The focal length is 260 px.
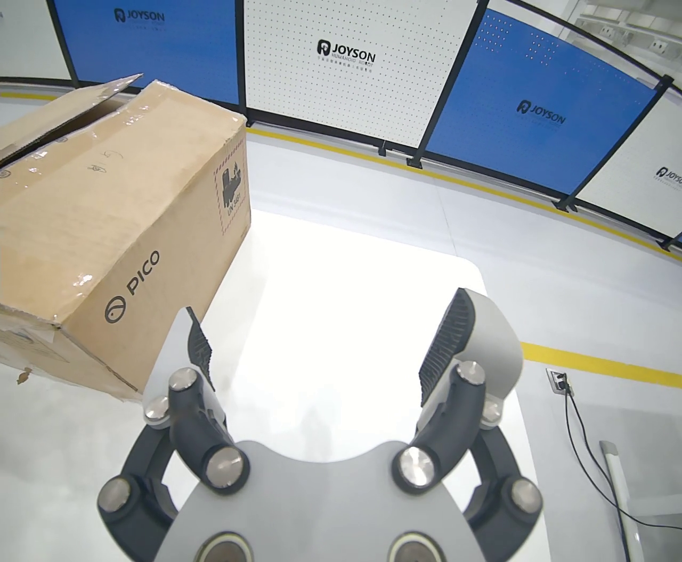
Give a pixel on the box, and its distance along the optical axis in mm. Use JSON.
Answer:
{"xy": [106, 197], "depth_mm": 186}

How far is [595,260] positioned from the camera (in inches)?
73.86

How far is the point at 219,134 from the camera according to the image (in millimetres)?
268

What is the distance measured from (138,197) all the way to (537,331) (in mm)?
1649

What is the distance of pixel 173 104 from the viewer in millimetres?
271

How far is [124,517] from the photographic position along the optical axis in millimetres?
60

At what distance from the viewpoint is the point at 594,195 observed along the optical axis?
2.255 m

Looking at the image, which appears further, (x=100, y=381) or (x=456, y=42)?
(x=456, y=42)

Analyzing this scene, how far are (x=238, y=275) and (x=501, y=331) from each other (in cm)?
34.2

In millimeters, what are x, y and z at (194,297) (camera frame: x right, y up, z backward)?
(-150, -15, -285)

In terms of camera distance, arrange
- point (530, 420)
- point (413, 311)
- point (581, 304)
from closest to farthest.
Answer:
1. point (413, 311)
2. point (530, 420)
3. point (581, 304)

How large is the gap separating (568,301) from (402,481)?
6.613ft

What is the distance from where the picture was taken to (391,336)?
0.353m

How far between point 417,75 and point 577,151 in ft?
5.012

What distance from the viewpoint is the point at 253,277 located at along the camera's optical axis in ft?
1.216

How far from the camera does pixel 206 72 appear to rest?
1911 millimetres

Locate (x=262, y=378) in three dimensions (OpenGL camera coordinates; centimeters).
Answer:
(-7.7, -10.6, -29.2)

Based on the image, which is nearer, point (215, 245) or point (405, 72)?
point (215, 245)
